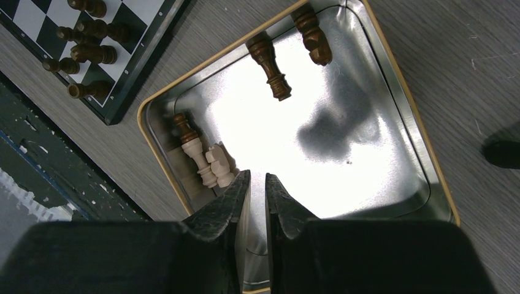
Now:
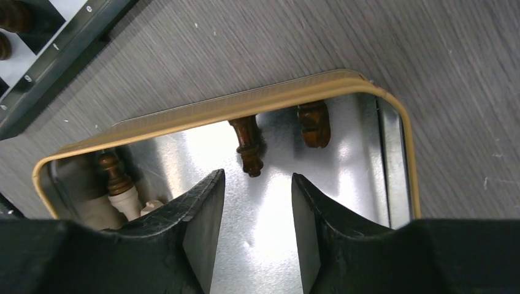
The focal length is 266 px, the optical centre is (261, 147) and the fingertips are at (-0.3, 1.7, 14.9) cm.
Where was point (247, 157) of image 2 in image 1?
[274, 84]
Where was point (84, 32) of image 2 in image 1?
[158, 32]
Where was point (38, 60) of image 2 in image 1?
[131, 58]
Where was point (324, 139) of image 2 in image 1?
[326, 55]
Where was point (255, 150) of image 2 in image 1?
[279, 78]
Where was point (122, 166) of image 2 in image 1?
[188, 123]
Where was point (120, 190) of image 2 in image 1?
[188, 138]
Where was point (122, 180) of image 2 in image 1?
[189, 132]
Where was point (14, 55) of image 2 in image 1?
[118, 59]
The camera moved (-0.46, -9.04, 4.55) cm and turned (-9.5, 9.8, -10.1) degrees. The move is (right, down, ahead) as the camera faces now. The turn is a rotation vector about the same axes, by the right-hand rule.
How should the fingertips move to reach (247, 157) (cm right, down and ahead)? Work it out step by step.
In image 1: (274, 84)
Lens distortion: small
With the camera's turn undone = (274, 84) rotated by (9.5, -9.8, 10.1) degrees = (244, 34)
Parallax in y = 34 - 157 = -123 px
Pixels from centre = 34 - 147 = -113 px
Depth = (focal length * move down - pixels from centre * move ahead) / parallax = (266 * (-9.04) - (-113) * 4.55) / (-123) = (-2404.64 - (-514.15)) / (-123) = -1890.49 / (-123) = 15.4 cm
Right of the camera = (x - centre x) * depth / focal length = (247 - 261) * 15.4 / 266 = -0.8 cm
Down from the camera = (y - centre y) * depth / focal length = (157 - 147) * 15.4 / 266 = 0.6 cm
From the fingertips = (right, down, depth) - fingertips = (-0.8, 0.6, 15.4) - (-0.3, 1.7, 14.9) = (-0.5, -1.1, 0.5) cm
Between the fingers? maybe
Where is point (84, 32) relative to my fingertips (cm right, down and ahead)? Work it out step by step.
In image 1: (158, 32)
Lens distortion: small
With the camera's turn undone = (158, 32) rotated by (9.5, -9.8, 10.1) degrees = (118, -63)
Parallax in y = -63 - 32 = -95 px
Pixels from centre = -63 - 147 = -210 px
Depth = (focal length * move down - pixels from centre * move ahead) / parallax = (266 * (-9.04) - (-210) * 4.55) / (-95) = (-2404.64 - (-955.5)) / (-95) = -1449.14 / (-95) = 15.3 cm
Right of the camera ≈ -10.4 cm
Down from the camera ≈ -6.7 cm
From the fingertips = (right, down, depth) - fingertips = (-10.4, -6.7, 15.3) - (-0.3, 1.7, 14.9) = (-10.1, -8.4, 0.4) cm
Between the fingers? no
